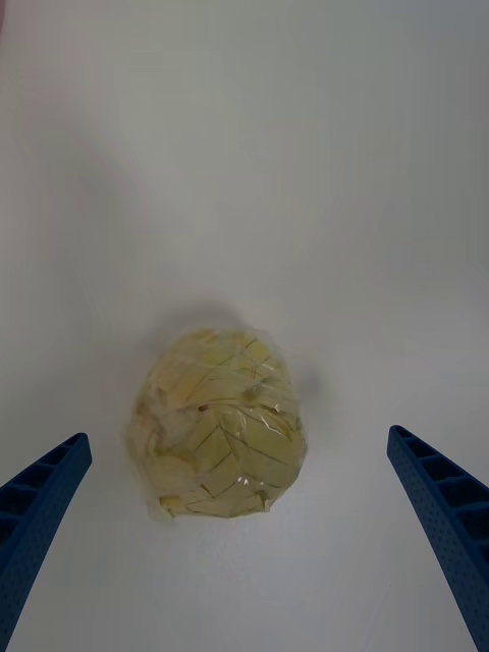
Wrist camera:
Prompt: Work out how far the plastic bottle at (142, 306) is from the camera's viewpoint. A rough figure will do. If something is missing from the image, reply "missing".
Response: missing

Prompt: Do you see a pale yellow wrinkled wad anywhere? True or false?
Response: true

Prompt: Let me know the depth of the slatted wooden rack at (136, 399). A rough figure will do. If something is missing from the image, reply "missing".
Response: missing

